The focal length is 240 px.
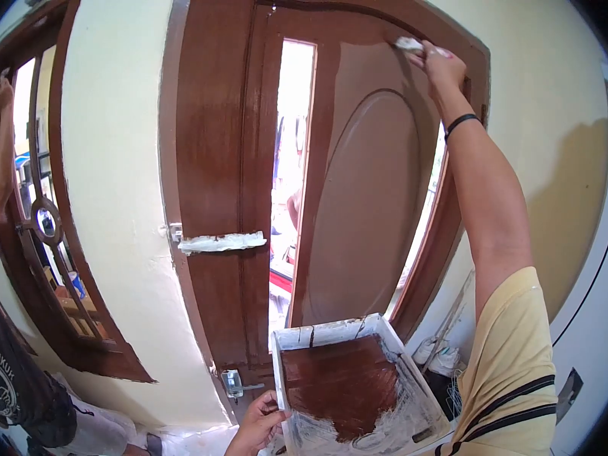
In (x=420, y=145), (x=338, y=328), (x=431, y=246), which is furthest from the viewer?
(x=431, y=246)

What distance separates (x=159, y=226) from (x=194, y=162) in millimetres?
167

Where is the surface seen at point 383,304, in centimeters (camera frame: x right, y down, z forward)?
(25.6, 24.2, 68.7)

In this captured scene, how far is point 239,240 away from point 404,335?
0.852 metres

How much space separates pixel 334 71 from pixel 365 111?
9.7 centimetres

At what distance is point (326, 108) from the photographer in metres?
0.363

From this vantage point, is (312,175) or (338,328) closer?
(312,175)

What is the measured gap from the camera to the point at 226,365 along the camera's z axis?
0.559 meters

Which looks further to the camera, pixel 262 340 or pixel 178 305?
pixel 262 340

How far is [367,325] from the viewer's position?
1.777 ft

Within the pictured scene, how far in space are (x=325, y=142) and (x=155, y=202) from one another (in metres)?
0.335

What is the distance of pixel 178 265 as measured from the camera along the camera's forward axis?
447 mm

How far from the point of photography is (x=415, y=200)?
0.534m

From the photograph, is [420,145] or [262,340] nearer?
[420,145]

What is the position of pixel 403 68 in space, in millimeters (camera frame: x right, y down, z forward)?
(213, -330, 373)

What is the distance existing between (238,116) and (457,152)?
31.4 cm

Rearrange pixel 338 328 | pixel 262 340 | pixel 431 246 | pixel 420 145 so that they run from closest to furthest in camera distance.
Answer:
1. pixel 420 145
2. pixel 338 328
3. pixel 262 340
4. pixel 431 246

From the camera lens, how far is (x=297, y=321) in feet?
1.920

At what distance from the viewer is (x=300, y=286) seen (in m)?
0.527

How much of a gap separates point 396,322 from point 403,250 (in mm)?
368

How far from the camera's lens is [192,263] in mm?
397

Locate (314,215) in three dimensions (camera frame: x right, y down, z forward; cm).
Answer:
(2.0, -2.4, 45.9)

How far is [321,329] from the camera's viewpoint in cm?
51.1
